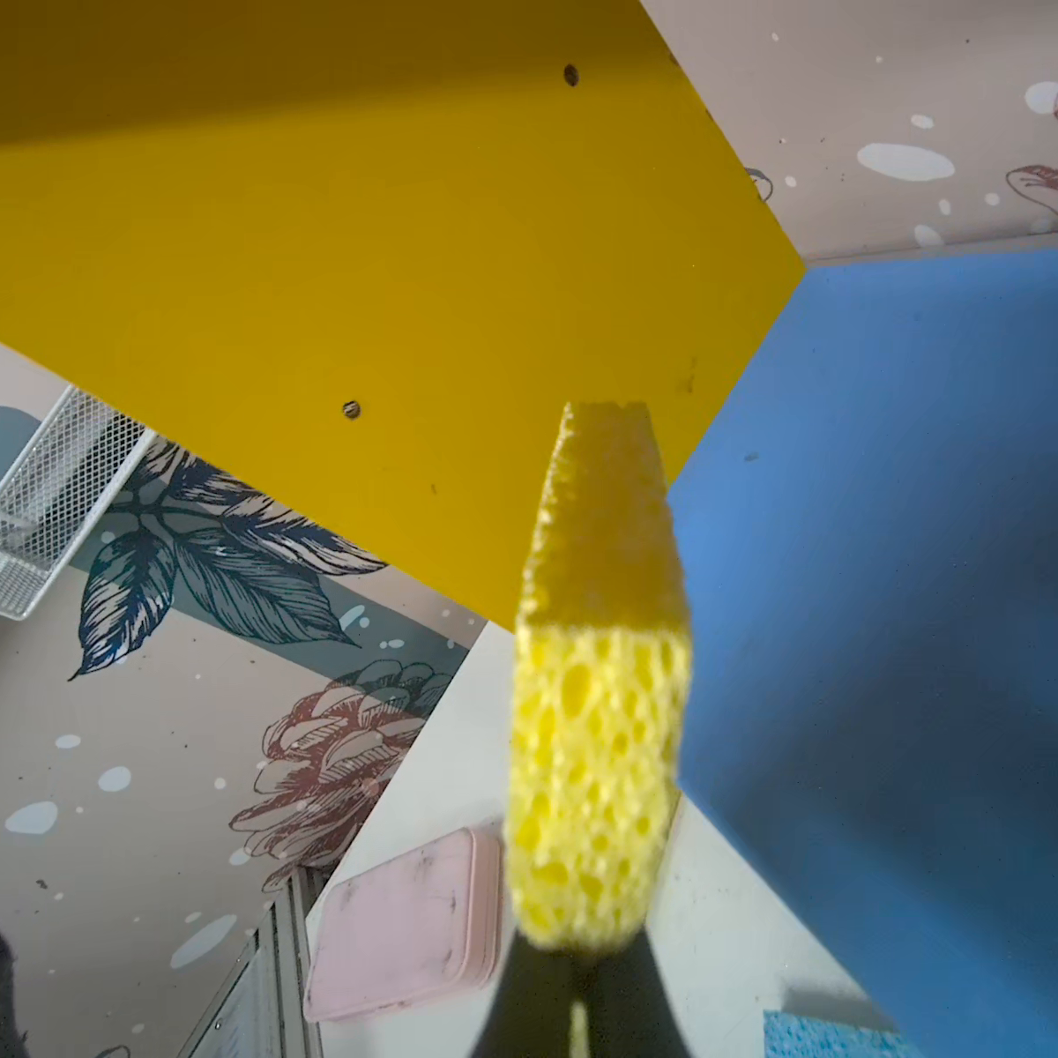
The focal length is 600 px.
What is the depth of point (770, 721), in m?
0.180
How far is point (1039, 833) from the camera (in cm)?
12.6
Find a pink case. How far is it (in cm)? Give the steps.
Pixel: (409, 927)
Edge pixels: (384, 863), (421, 1002)
Span in the image = √((421 - 384)² + (1002 - 863)²) = 144 px
Actual span ≈ 10.1 cm
Distance = focal length · actual span / span in the image = 600 · 10.1 / 144 = 42.1 cm
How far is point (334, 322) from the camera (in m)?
0.187
